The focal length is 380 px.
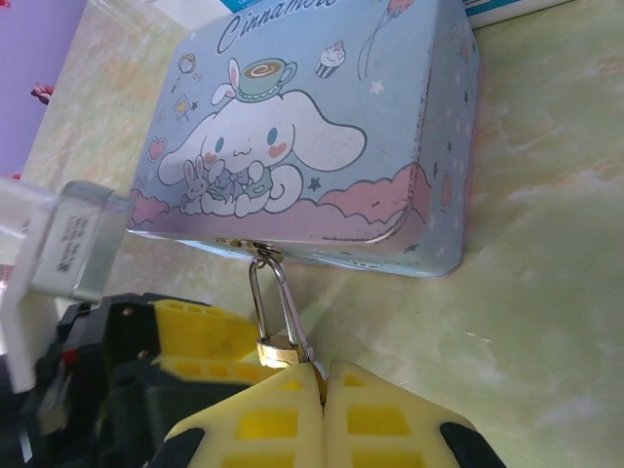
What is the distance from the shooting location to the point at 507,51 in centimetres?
19.4

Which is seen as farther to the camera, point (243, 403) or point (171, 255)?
point (171, 255)

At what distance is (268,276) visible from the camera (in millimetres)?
242

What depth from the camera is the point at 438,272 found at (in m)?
0.174

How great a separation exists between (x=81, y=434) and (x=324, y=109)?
0.497 ft

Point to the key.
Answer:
(311, 359)

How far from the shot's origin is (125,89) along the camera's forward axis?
1.504ft

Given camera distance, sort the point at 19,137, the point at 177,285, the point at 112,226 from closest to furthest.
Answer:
the point at 112,226, the point at 177,285, the point at 19,137

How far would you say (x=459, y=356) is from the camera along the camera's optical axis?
6.55 inches

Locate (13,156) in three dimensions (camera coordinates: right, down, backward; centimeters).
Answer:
(-52.1, -13.5, -64.8)

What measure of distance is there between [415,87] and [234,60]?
0.362ft

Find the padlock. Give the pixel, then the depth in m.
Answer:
(276, 348), 0.196 m

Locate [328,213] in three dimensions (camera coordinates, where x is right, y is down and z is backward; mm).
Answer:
(5, -8, -135)

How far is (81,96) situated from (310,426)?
628 millimetres

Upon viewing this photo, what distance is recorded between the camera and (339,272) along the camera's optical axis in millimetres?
213

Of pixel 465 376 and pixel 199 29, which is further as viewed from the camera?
pixel 199 29

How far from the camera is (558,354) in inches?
5.77

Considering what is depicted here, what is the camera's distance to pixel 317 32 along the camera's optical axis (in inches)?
6.49

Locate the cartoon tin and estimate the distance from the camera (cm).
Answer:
[292,127], 15.8 cm

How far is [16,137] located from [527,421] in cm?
82.2
